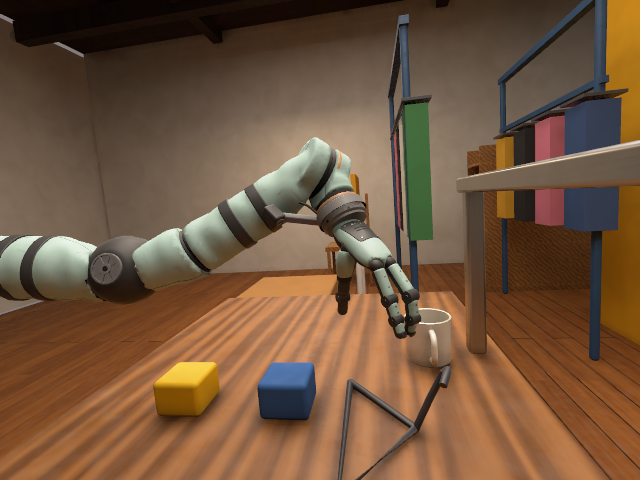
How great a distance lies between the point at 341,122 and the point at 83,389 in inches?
183.05

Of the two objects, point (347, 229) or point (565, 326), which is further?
point (565, 326)

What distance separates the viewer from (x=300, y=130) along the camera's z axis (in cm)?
549.2

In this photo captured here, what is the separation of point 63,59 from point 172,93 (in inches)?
72.49

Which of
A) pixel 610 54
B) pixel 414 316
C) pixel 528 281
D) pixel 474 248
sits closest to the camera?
pixel 414 316

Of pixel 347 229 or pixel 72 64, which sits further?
pixel 72 64

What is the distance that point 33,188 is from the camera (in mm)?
5007

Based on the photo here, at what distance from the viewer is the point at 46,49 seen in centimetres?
533.7

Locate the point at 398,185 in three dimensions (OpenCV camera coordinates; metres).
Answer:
(0.704, -0.489, 3.029)

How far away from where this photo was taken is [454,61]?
16.448 ft

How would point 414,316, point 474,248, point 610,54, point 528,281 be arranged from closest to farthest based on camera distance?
point 414,316
point 474,248
point 610,54
point 528,281

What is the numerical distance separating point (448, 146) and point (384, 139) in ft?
3.202

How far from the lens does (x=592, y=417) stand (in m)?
1.655

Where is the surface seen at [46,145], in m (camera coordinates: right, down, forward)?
(-4.248, -1.468, 5.246)

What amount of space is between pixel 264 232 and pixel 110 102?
22.991ft

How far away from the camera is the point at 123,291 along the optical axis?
416mm

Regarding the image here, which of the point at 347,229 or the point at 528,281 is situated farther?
the point at 528,281

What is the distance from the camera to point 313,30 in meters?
5.265

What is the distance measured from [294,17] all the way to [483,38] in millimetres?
2846

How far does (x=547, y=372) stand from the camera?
207.8 cm

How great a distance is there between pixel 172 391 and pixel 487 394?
20.25 inches

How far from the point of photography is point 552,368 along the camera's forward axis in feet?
6.950

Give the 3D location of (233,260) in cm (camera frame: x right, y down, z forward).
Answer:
(-152.7, 36.2, 596.2)
